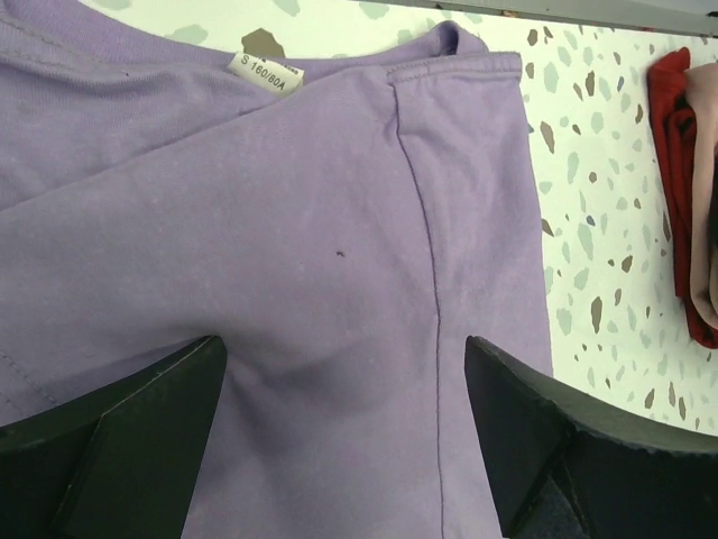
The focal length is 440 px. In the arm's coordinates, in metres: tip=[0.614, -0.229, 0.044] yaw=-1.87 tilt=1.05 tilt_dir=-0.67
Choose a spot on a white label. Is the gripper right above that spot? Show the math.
White label: pixel (275, 78)
Going straight down, the gripper lands at: (317, 342)
Offset right in the picture ≈ -0.018 m
Offset up in the picture ≈ 0.099 m
Picture right, in the arm's axes = (cos(yaw), sin(yaw)) = (cos(-1.87), sin(-1.87)) = (-0.295, -0.956)
Picture up, in the arm's axes = (-sin(yaw), cos(yaw)) = (0.956, -0.295)
Move = offset right × picture right + offset up × picture up = -0.018 × (-0.295, -0.956) + 0.099 × (0.956, -0.295) = (0.100, -0.012) m
Target = tip + move = (0.614, -0.229) + (0.100, -0.012) = (0.714, -0.241) m
Distance to move = √(0.100² + (-0.012)²) = 0.101 m
Lined up (within 0.02 m)? 0.101 ≥ 0.02, so no
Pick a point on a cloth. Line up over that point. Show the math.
Cloth: pixel (671, 112)
Going straight down, the gripper lands at: (317, 342)
Offset right in the picture ≈ 0.324 m
Offset up in the picture ≈ 0.175 m
Picture right, in the arm's axes = (cos(yaw), sin(yaw)) = (cos(-1.87), sin(-1.87)) = (-0.295, -0.956)
Picture up, in the arm's axes = (-sin(yaw), cos(yaw)) = (0.956, -0.295)
Move = offset right × picture right + offset up × picture up = 0.324 × (-0.295, -0.956) + 0.175 × (0.956, -0.295) = (0.072, -0.361) m
Target = tip + move = (0.614, -0.229) + (0.072, -0.361) = (0.686, -0.590) m
Distance to move = √(0.072² + (-0.361)²) = 0.368 m
Lined up already (within 0.02 m)? 0.368 ≥ 0.02, so no
